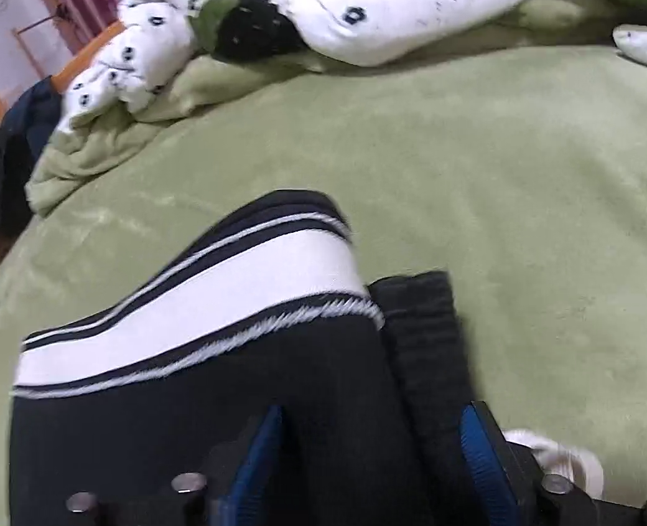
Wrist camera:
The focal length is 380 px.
the surface at 369,131 / the surface at 86,175 distance (inches) = 24
larger camera distance the surface at 642,299 or the surface at 484,42 = surface at 484,42
spatial distance the surface at 56,300 to the surface at 520,83 (inches) = 22
closer to camera (the surface at 56,300 vs the surface at 86,175) = surface at 56,300
the surface at 369,131 distance from viewpoint (inches) = 13
